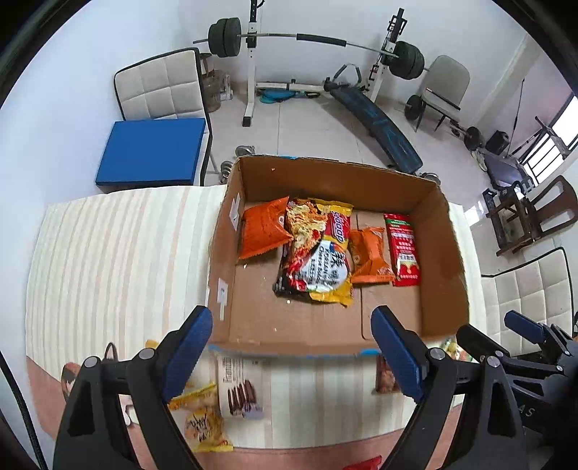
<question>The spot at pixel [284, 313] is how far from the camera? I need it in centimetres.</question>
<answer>Roughly 31.2 centimetres</answer>
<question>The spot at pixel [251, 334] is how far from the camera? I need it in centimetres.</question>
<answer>Roughly 29.6 centimetres</answer>
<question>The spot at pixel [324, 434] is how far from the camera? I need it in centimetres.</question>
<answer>Roughly 25.1 centimetres</answer>
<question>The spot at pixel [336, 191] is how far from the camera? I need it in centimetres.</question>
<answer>Roughly 34.4 centimetres</answer>
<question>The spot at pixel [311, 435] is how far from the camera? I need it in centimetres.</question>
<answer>Roughly 24.9 centimetres</answer>
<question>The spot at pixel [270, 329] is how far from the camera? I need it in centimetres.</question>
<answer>Roughly 30.1 centimetres</answer>
